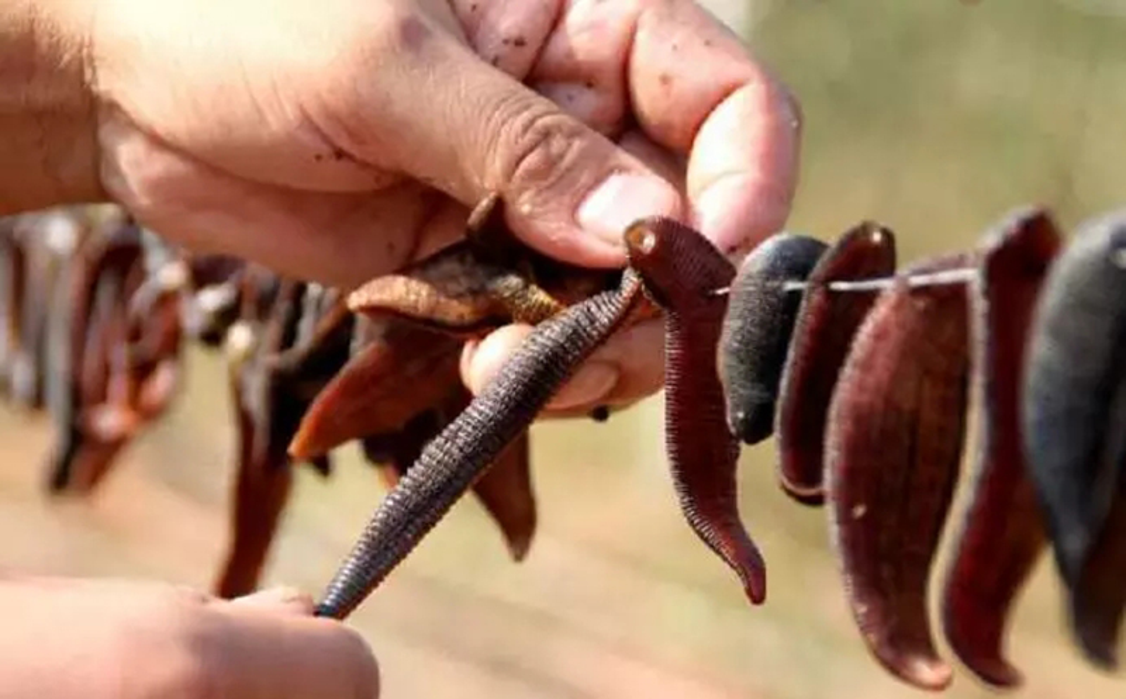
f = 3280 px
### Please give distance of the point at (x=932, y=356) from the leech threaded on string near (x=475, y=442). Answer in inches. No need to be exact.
About 4 inches, straight-line.

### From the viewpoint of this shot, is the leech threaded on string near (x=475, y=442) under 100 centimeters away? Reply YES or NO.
YES.

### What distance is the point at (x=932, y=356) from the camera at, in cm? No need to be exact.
About 49 centimeters from the camera.

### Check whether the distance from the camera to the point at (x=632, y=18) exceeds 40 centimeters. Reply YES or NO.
YES.

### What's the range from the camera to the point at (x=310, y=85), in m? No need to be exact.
Maybe 0.67 meters.

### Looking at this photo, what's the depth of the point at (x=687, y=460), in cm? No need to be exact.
It's roughly 55 centimeters from the lens.

